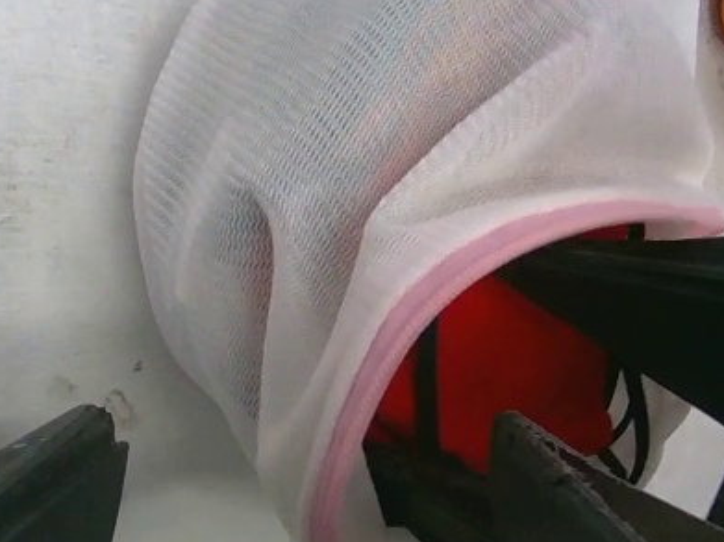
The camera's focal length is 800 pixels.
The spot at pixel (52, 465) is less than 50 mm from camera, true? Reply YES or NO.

NO

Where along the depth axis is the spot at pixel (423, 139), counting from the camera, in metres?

0.151 m

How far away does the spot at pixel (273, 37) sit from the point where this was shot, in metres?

0.168 m

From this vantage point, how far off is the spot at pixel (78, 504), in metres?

0.118 m

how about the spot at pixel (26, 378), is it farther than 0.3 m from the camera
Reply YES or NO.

NO

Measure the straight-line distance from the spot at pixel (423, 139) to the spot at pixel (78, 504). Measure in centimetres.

8.7 cm

